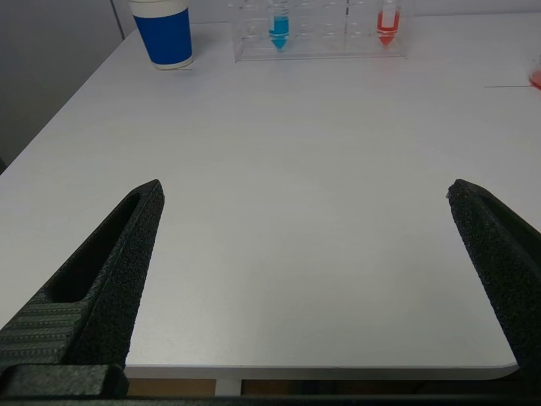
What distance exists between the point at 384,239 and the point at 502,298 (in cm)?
17.3

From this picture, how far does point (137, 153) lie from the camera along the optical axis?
35.9 cm

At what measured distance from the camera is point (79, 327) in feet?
0.230

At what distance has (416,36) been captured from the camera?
1.785ft

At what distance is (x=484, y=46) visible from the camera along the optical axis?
50.7 centimetres

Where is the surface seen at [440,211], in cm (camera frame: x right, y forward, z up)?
(13.2, 27.9, -0.7)

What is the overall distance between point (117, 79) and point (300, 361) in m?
0.444

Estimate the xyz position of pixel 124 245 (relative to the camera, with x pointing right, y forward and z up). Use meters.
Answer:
(-0.036, 0.092, -0.011)

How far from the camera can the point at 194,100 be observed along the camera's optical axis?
1.422 feet

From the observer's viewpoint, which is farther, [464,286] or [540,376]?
[464,286]

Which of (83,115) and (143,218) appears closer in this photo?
(143,218)

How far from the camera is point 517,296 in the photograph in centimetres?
8.4

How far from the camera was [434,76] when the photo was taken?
0.446 meters

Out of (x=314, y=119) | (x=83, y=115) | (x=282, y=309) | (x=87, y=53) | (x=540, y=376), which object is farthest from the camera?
(x=87, y=53)

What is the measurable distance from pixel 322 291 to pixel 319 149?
0.156m

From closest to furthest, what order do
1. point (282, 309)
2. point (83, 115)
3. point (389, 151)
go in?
1. point (282, 309)
2. point (389, 151)
3. point (83, 115)

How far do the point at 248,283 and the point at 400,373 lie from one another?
0.344ft

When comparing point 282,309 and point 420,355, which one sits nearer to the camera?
point 420,355

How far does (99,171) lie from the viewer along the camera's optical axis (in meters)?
0.343

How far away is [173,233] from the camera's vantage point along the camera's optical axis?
0.279 metres

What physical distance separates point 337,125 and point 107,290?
32.8 centimetres

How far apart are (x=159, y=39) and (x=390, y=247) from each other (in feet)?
1.300

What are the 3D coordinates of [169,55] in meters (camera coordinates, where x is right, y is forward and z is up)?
(-0.134, 0.487, 0.198)
